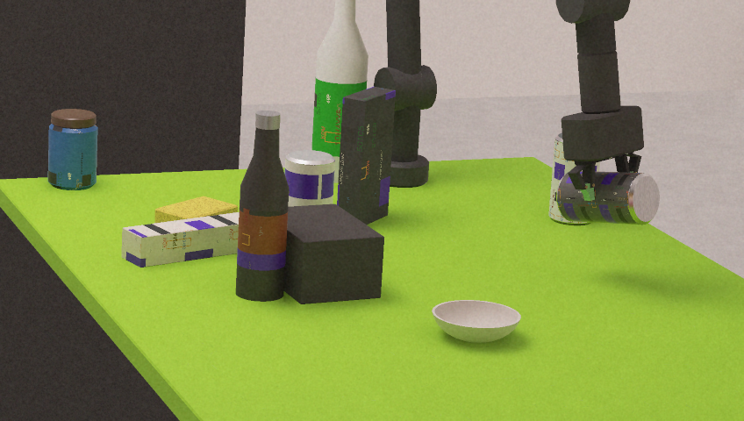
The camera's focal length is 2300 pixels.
From the look of it, the jar at (73, 149) is 3.2 m from the camera.
Comparing how far the spot at pixel (514, 319) and the spot at pixel (518, 210) are from the camera, the farther is the spot at pixel (518, 210).
From where the picture was taken, the spot at pixel (595, 19) is about 2.9 m away.
The depth of the spot at pixel (100, 276) is 2.9 m.
The range from the camera to the box at (366, 153) is 3.1 m.
The z-distance from the camera to the bottle at (263, 217) is 2.8 m.
Along the camera's viewing axis, the spot at pixel (250, 111) is 7.8 m out.
From where the picture was taken, the spot at pixel (159, 226) is about 3.0 m away.
